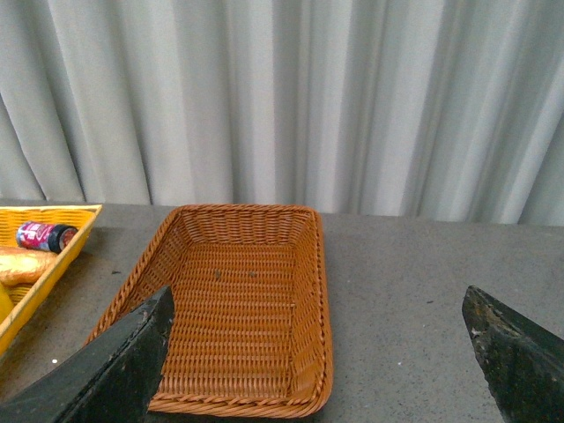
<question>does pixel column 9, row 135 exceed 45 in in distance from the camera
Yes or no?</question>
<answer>No.</answer>
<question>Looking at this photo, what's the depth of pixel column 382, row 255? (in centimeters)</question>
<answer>58.8</answer>
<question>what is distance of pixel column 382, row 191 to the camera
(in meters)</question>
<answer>0.701</answer>
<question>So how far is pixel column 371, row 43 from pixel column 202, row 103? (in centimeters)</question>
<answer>30.5</answer>
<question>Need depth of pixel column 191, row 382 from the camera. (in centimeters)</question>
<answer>36.5</answer>
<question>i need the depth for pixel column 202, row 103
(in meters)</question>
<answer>0.610</answer>
